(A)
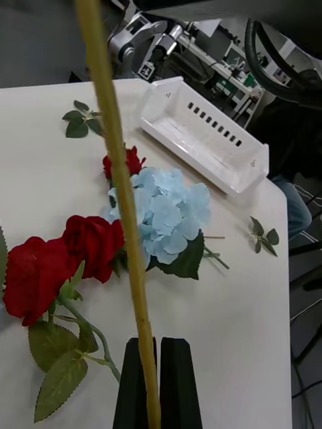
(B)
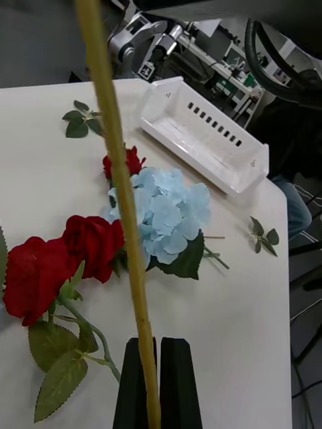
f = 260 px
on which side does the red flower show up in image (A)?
Left

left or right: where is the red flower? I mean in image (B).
Left

